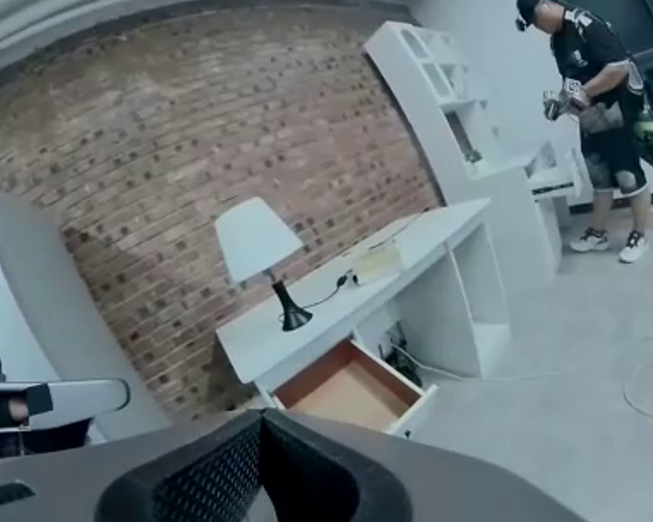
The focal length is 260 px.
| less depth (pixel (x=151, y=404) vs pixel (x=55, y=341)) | Pixel (x=55, y=341). |
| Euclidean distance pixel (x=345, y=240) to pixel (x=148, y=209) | 100 centimeters. |
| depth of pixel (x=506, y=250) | 164 centimeters. |
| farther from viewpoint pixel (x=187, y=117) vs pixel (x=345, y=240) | Pixel (x=345, y=240). |
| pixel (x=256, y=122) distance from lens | 123 centimeters. |
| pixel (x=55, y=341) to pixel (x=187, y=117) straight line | 112 centimeters. |
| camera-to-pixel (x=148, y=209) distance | 94 centimeters. |
